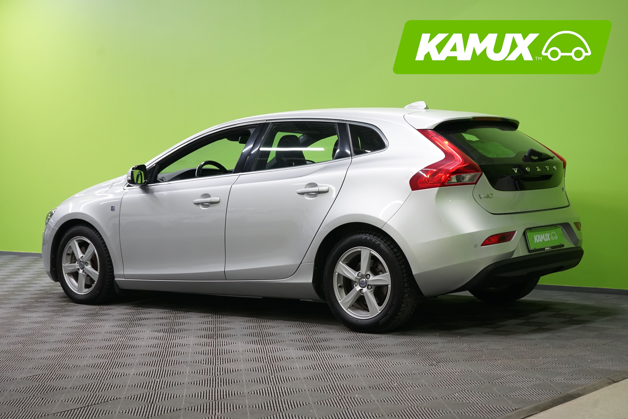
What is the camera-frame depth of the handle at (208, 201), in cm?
733.3
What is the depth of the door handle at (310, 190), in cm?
683.2
